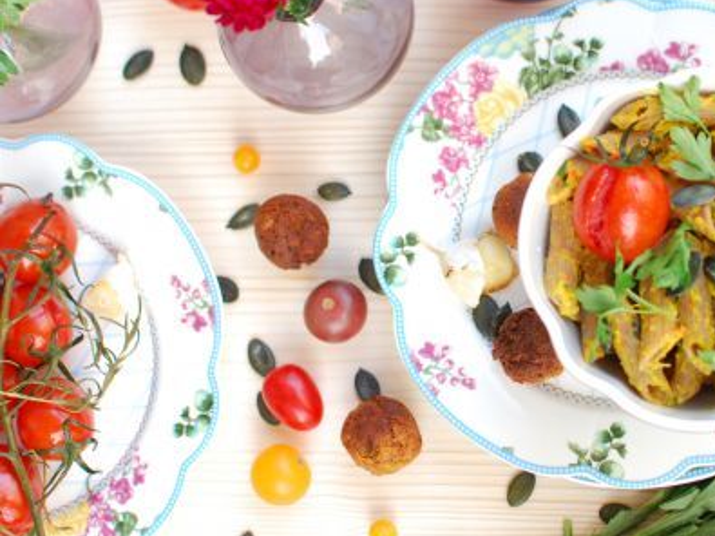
[INFO] range the pink glass vase at (332, 31) to the green herb garnish at (694, 156): 159 mm
[INFO] object width the meatball at (381, 435): 34 mm
[INFO] 3D distance between the meatball at (381, 435) and the yellow cherry tomato at (281, 475): 51 mm
